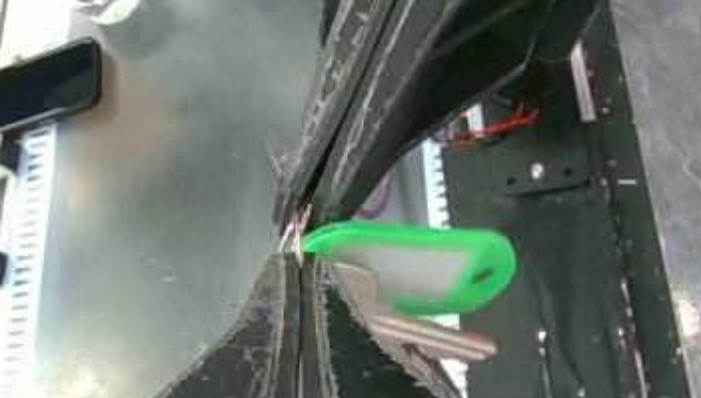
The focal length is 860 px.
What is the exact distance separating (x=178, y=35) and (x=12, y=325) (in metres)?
0.294

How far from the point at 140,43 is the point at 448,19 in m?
0.685

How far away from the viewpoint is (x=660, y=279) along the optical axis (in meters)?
0.578

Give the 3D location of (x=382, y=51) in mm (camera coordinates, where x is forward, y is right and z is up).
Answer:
(150, 5, 26)

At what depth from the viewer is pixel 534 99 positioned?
64.5cm

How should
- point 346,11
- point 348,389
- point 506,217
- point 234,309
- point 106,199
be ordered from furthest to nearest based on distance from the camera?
point 106,199
point 234,309
point 506,217
point 346,11
point 348,389

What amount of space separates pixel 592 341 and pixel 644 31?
0.237 m

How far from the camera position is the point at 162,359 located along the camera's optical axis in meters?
0.663

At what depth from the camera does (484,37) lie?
190 mm

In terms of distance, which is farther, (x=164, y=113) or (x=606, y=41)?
(x=164, y=113)

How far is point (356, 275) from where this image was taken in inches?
6.26

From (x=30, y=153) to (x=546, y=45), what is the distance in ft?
2.202

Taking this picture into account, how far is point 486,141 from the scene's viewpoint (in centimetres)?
64.6

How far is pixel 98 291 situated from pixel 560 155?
38.2 centimetres

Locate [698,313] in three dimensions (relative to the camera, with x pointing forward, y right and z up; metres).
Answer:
(0.563, 0.222, -0.073)

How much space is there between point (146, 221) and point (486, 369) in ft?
1.007

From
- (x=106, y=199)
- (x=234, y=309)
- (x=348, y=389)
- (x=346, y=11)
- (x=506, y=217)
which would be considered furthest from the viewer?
(x=106, y=199)

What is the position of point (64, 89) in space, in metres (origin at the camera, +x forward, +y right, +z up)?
(0.780, -0.264, 0.101)

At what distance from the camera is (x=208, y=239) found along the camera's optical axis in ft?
2.266

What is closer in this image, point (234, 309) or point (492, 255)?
point (492, 255)

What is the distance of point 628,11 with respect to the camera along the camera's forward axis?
2.155 feet

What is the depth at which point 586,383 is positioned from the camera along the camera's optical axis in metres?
0.565

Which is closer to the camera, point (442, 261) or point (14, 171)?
point (442, 261)
